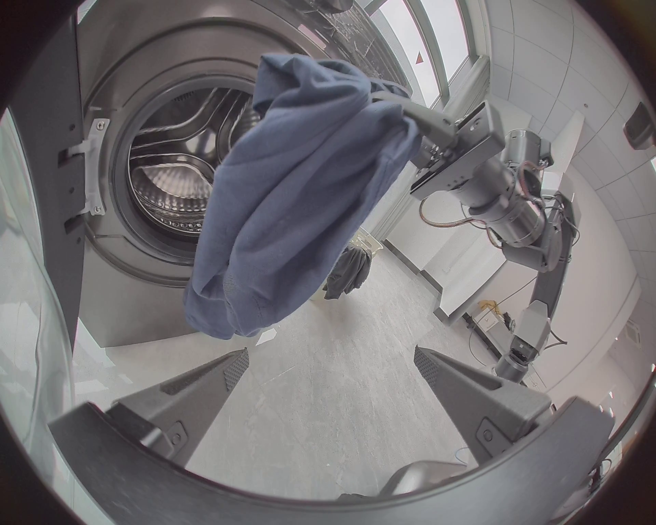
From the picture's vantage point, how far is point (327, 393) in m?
0.521

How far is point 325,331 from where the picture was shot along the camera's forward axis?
74.8cm

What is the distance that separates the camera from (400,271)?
2002 millimetres

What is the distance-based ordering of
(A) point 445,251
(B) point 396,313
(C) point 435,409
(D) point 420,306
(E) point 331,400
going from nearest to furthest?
(E) point 331,400, (C) point 435,409, (B) point 396,313, (D) point 420,306, (A) point 445,251

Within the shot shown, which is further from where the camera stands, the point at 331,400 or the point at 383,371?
the point at 383,371

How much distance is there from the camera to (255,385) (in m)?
0.432

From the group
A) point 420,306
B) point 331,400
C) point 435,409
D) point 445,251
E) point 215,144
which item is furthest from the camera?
point 445,251

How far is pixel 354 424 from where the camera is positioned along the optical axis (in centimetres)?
46.3

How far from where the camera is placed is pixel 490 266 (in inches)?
45.10

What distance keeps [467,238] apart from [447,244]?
0.904 feet

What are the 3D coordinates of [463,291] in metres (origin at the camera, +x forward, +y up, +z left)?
(1.312, -0.262, -1.196)

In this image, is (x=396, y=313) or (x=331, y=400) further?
(x=396, y=313)

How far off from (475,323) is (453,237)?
44.34 inches

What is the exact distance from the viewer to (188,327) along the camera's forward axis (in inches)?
15.88

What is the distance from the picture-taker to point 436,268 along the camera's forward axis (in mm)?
2214

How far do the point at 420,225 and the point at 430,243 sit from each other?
0.904 ft

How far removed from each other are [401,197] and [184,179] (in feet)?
6.240

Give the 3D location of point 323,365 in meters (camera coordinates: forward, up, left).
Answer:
(0.606, -0.389, 0.016)

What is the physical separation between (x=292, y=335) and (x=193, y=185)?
0.615 metres

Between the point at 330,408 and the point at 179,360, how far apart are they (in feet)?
1.592

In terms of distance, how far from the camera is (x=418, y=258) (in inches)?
88.20

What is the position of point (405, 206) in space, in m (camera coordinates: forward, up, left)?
(2.046, 0.688, -0.976)
